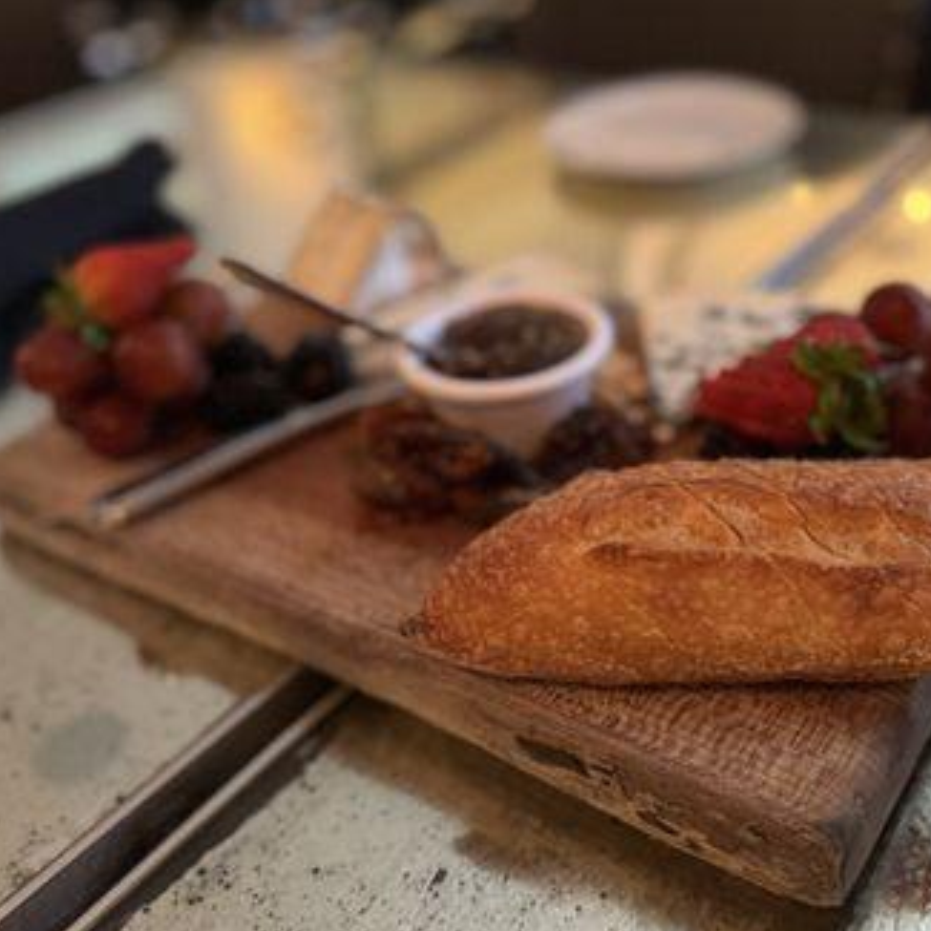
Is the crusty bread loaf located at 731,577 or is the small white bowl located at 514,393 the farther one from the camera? Of the crusty bread loaf located at 731,577 and the small white bowl located at 514,393, the camera is farther from the small white bowl.
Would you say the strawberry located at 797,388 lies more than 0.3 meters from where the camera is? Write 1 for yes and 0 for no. 1
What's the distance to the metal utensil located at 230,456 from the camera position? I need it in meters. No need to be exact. The camera is separated from the metal utensil located at 230,456 by 0.63 meters.
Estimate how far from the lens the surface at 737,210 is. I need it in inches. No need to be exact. The surface at 737,210 is at a depth of 32 inches.
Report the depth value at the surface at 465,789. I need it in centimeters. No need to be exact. Measured from the camera, the surface at 465,789 is 54 centimeters away.
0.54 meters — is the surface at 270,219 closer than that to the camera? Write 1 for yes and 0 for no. 0
